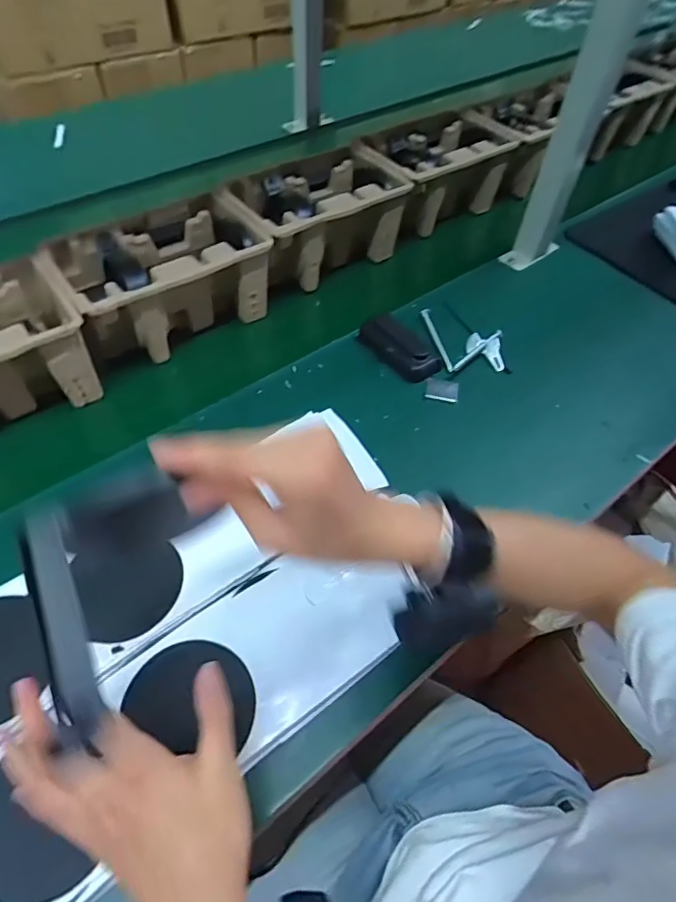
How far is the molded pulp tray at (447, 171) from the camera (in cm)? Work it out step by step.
Edge pixels: (365, 142), (520, 135)
True span: about 24.4 cm
Span in the image = sqrt((520 - 365)^2 + (142 - 135)^2) = 155 px
Focal length: about 510 px
Depth = focal length * true span / span in the image = 510 * 24.4 / 155 = 80.3 cm
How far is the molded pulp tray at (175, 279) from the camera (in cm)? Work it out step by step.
Edge pixels: (73, 302), (274, 241)
True span: about 25.2 cm
Span in the image = sqrt((274 - 73)^2 + (302 - 241)^2) = 210 px
Depth = focal length * true span / span in the image = 510 * 25.2 / 210 = 61.2 cm
